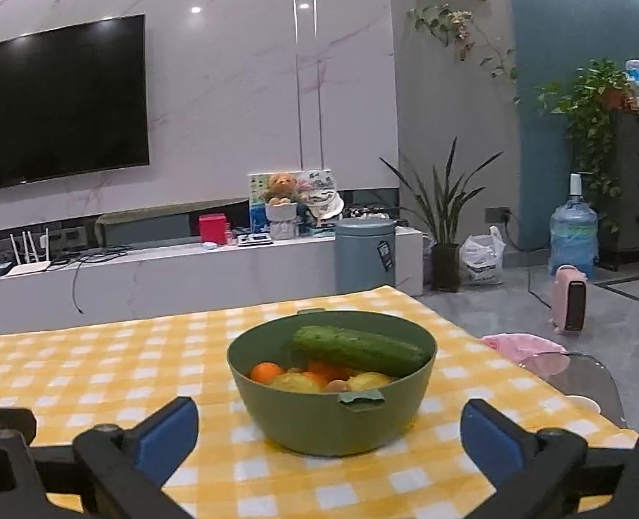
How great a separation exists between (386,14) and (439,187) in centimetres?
91.8

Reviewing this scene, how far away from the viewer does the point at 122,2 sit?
5.922ft

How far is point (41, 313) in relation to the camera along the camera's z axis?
1744 mm

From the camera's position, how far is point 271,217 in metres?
2.069

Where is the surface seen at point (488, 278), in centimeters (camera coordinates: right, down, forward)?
(84.1, 8.6, 224.1)

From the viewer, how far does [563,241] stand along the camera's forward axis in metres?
2.215

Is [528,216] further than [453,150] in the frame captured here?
Yes

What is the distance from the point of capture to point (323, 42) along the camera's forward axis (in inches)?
81.57

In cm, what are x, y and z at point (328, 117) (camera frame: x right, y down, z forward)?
(4.0, -67.2, 215.0)

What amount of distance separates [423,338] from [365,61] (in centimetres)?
200.0

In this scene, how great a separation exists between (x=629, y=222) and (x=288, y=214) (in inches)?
76.76

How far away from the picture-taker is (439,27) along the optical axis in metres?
2.185

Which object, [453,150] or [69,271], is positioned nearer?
[69,271]

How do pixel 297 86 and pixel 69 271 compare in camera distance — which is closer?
pixel 69 271

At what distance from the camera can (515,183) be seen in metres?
2.444

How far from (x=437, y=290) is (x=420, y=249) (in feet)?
0.826

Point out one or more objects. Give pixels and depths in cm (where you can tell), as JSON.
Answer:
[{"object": "glass side table", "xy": [570, 372]}, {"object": "orange", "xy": [266, 372]}, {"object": "cucumber", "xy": [360, 348], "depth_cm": 41.4}, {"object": "bowl", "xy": [332, 422], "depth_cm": 33.9}]

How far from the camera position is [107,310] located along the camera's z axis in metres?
1.819
